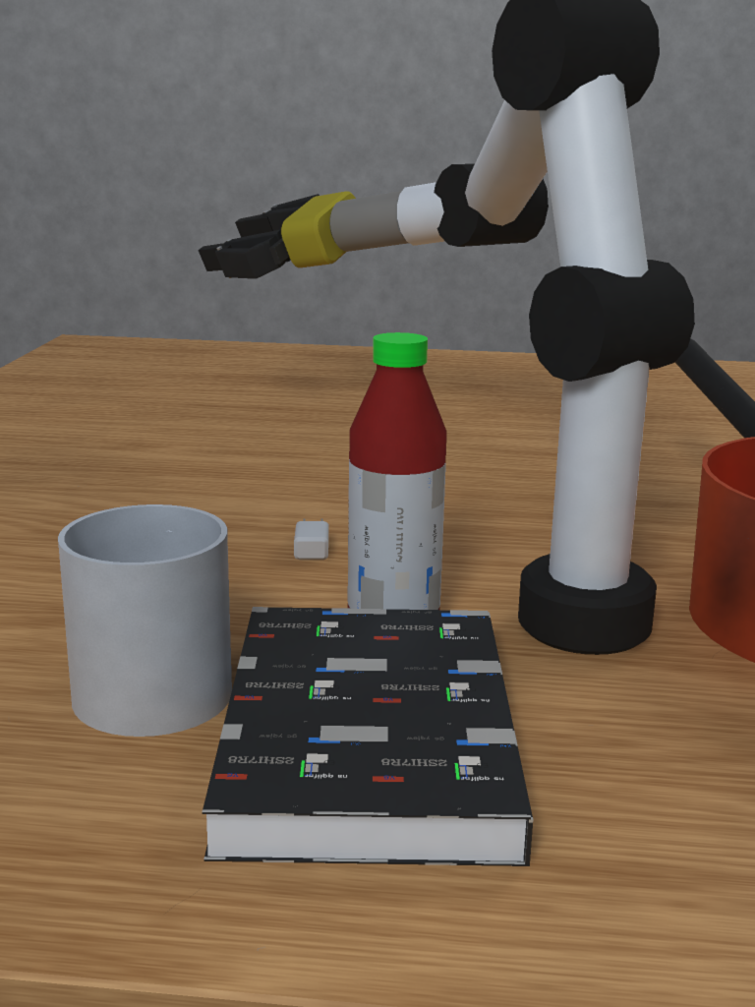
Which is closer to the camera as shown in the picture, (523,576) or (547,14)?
(547,14)

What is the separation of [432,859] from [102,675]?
18.7 centimetres

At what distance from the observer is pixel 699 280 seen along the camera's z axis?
3883mm

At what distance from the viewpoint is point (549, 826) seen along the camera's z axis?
0.500m

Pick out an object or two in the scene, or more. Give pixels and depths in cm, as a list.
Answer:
- mug (146,618): 54.2 cm
- bottle (396,483): 62.7 cm

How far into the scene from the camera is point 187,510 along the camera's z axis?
1.982 ft

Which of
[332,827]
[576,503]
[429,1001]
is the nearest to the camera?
[429,1001]

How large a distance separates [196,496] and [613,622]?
1.253ft

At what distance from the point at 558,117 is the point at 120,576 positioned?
1.076 feet

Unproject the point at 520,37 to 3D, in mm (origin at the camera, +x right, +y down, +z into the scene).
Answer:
(75, -245, 601)

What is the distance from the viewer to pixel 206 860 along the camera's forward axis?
473 millimetres

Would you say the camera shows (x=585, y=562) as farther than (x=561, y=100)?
Yes

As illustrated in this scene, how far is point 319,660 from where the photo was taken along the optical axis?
1.938 ft

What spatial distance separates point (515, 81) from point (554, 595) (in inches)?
11.11

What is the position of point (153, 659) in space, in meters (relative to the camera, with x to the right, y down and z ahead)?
(-0.108, 0.075, 0.550)

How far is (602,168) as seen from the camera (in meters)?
0.596

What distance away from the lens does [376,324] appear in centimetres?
385.1

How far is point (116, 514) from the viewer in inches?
23.72
